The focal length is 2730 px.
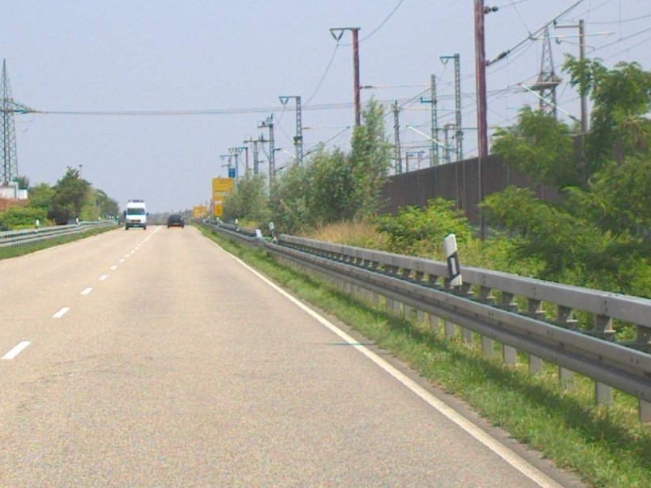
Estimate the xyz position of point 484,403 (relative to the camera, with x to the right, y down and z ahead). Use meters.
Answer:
(1.27, 1.26, 21.93)

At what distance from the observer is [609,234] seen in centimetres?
3797

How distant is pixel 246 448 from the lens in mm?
17538

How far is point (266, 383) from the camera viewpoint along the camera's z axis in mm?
24108

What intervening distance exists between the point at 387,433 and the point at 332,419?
1.22 metres

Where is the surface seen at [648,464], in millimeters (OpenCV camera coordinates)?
(1812, 1230, 15444)

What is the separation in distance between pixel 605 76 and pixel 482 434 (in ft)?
80.8

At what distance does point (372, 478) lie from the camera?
51.6 feet

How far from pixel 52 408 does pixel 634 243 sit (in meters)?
14.1

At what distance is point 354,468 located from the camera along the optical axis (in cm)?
1622

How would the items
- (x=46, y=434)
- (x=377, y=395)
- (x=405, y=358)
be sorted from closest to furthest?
(x=46, y=434) → (x=377, y=395) → (x=405, y=358)

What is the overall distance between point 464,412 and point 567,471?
4.65 m

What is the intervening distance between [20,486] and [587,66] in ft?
94.8

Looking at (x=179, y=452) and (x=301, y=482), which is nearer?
(x=301, y=482)

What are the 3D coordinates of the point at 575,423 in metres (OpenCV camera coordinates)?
(1.66, 1.18, 18.19)

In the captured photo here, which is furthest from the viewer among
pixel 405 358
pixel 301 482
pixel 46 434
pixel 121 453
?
pixel 405 358

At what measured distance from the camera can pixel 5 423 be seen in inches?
750

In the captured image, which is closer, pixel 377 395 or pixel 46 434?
pixel 46 434

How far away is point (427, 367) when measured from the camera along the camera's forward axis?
2625 cm

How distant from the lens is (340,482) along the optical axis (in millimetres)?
15404

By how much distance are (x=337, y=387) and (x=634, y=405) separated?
3463 millimetres

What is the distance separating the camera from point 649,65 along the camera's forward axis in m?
42.5
